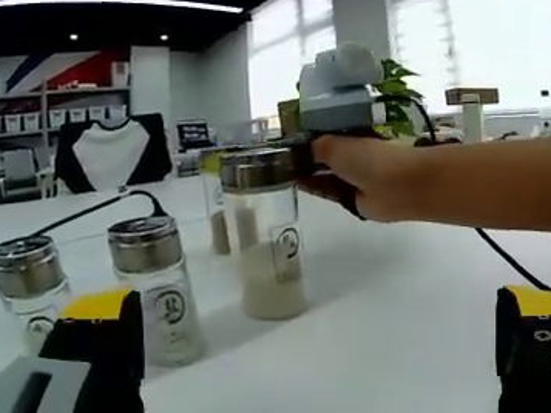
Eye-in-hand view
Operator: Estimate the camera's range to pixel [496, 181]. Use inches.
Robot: I'd estimate 6.5 in.
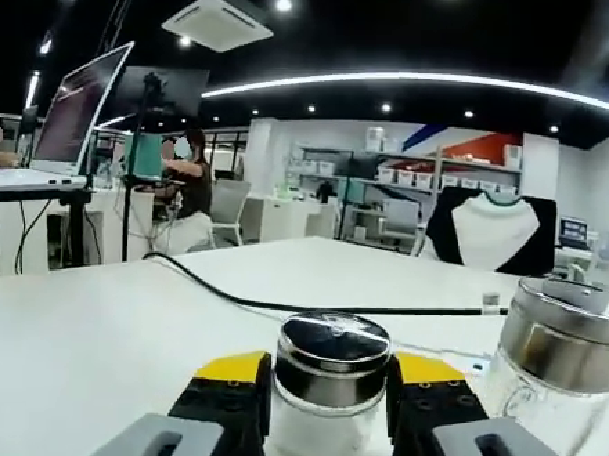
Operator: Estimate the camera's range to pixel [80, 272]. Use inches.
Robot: I'd estimate 12.5 in.
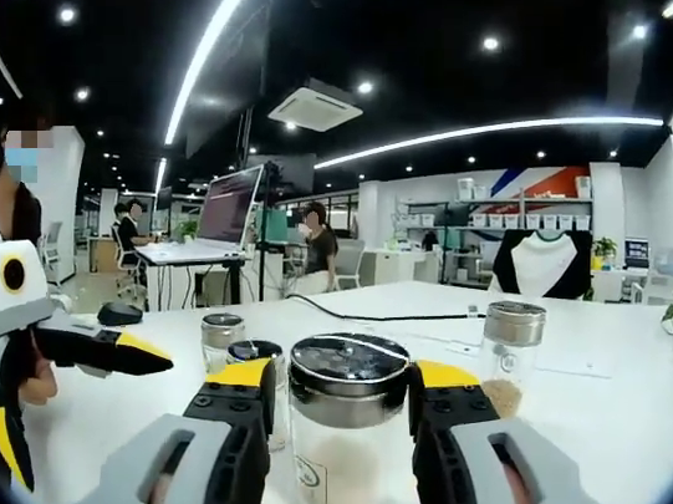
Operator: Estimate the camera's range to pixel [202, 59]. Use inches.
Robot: I'd estimate 68.3 in.
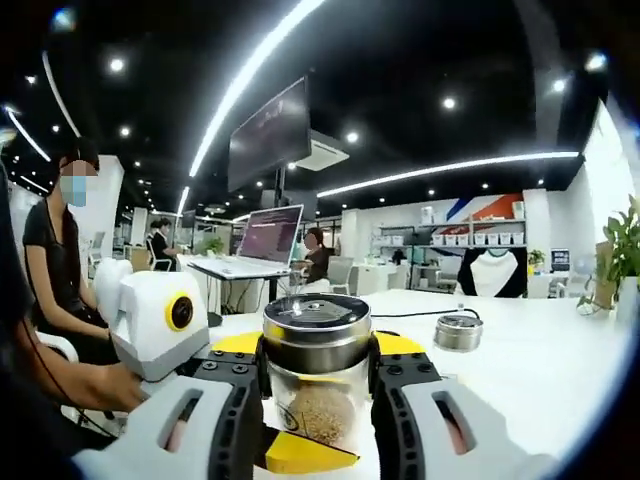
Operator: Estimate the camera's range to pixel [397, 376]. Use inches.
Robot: I'd estimate 2.4 in.
